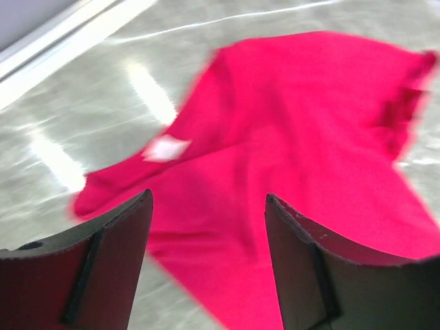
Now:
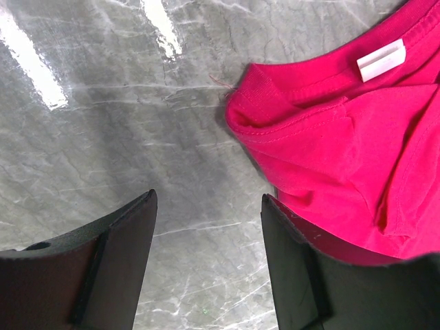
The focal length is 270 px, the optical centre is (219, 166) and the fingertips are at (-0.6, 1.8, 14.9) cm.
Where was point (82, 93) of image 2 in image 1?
out of view
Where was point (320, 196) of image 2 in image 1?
[172, 248]
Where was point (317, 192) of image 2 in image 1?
[167, 246]
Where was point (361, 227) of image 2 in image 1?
[239, 269]
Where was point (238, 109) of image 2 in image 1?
[82, 203]
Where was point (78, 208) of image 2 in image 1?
out of view
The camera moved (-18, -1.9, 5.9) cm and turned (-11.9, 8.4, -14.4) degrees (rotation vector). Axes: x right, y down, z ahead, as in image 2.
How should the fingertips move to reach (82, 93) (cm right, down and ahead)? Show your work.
In image 1: out of view, so can't triangulate
Depth: about 14.2 cm
Right of the camera = (x - centre x) * depth / focal length = (82 - 219) * 14.2 / 270 = -7.2 cm
Down from the camera = (y - centre y) * depth / focal length = (93 - 166) * 14.2 / 270 = -3.8 cm
From the fingertips = (right, down, depth) - fingertips = (-7.2, -3.8, 14.2) - (-0.6, 1.8, 14.9) = (-6.6, -5.6, -0.7) cm
Would closing now pinch that exact spot? no
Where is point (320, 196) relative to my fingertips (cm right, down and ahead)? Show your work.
In image 1: (172, 248)
Lens distortion: small
Without the rotation = (172, 248) rotated by (11.9, -8.4, 14.4) degrees = (120, 173)
Disparity in x = 120 - 320 = -200 px
Pixels from centre = 120 - 219 = -99 px
Depth = (focal length * move right - pixels from centre * move ahead) / disparity = (270 * (-18) - (-99) * 5.9) / (-200) = (-4860 - (-584.1)) / (-200) = -4275.9 / (-200) = 21.4 cm
Right of the camera = (x - centre x) * depth / focal length = (320 - 219) * 21.4 / 270 = 8.0 cm
Down from the camera = (y - centre y) * depth / focal length = (196 - 166) * 21.4 / 270 = 2.4 cm
From the fingertips = (right, down, depth) - fingertips = (8.0, 2.4, 21.4) - (-0.6, 1.8, 14.9) = (8.6, 0.6, 6.5) cm
Would closing now pinch that exact spot? no
